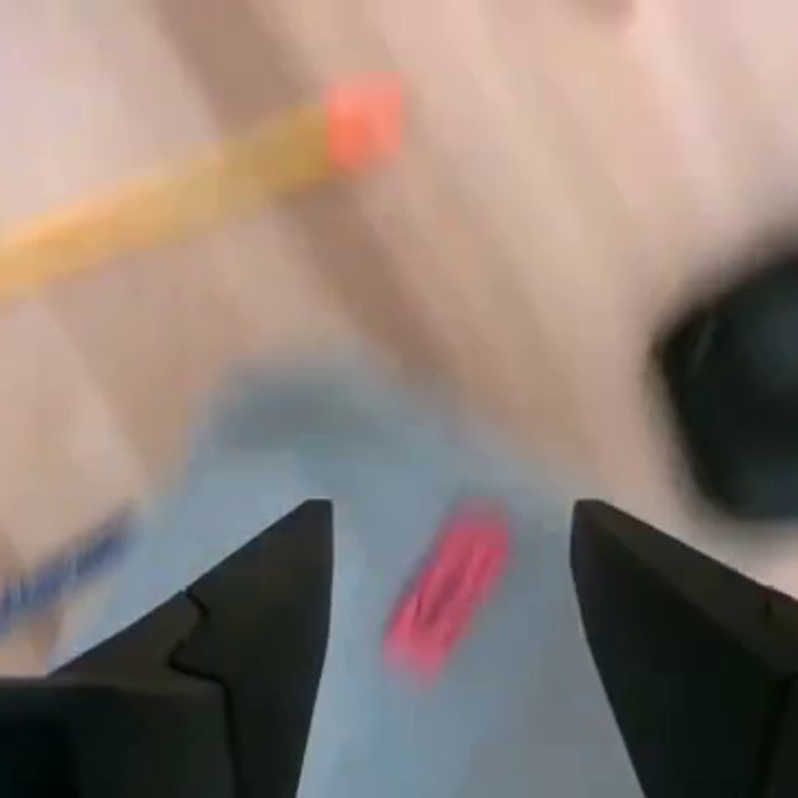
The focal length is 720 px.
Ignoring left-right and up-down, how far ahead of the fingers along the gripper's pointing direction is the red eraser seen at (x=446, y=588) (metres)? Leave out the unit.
0.096
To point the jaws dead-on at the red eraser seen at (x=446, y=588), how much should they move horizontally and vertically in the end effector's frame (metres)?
right 0.004 and down 0.078
